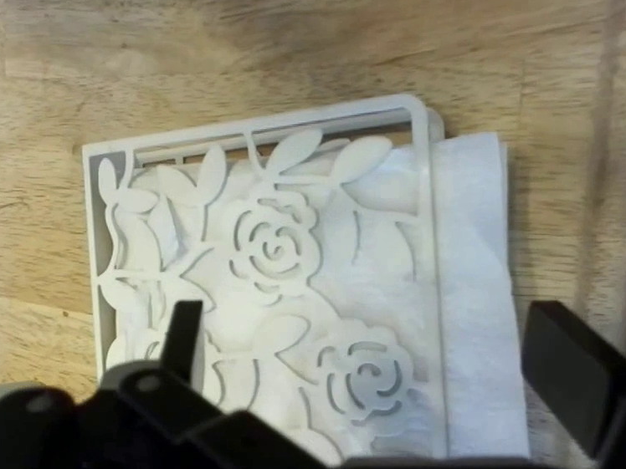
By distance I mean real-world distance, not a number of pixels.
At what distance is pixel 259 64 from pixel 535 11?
0.116 m

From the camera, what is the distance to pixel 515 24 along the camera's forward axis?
0.244m

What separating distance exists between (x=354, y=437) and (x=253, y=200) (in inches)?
3.91

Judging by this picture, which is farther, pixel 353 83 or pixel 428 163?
pixel 353 83

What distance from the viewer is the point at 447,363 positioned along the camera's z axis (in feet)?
0.728

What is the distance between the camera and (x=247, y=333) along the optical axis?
9.69 inches

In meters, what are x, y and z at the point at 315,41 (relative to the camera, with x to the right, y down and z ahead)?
(0.000, -0.085, 0.274)

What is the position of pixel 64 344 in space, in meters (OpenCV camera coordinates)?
(-0.143, 0.063, 0.340)

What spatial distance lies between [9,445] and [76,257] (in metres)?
0.258

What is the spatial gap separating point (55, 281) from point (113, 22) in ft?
0.483

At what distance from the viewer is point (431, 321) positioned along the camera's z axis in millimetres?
223

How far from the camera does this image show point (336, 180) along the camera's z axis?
0.231 meters

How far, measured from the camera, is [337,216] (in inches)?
9.10

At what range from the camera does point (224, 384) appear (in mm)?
250

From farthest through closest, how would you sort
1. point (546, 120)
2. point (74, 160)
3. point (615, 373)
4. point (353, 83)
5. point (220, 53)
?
point (74, 160) → point (220, 53) → point (353, 83) → point (546, 120) → point (615, 373)

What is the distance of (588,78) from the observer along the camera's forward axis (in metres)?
0.236

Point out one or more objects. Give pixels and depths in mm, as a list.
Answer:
- paper towel holder [274, 256]: 241 mm

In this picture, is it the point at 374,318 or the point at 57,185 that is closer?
the point at 374,318
